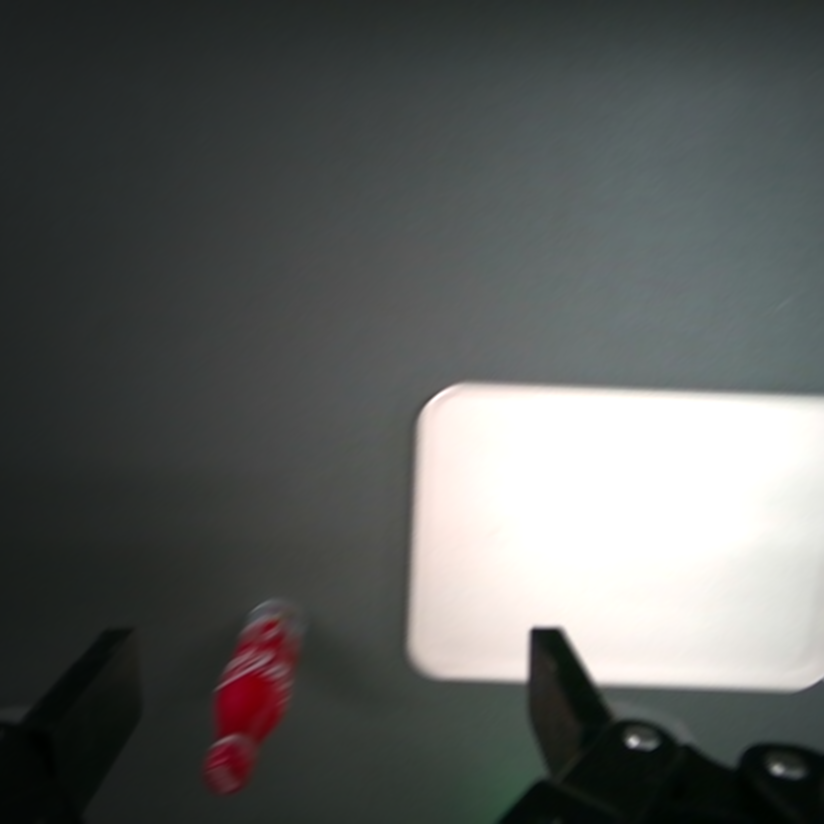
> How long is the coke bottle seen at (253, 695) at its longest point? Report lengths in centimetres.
16.8
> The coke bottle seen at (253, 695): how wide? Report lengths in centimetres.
5.4
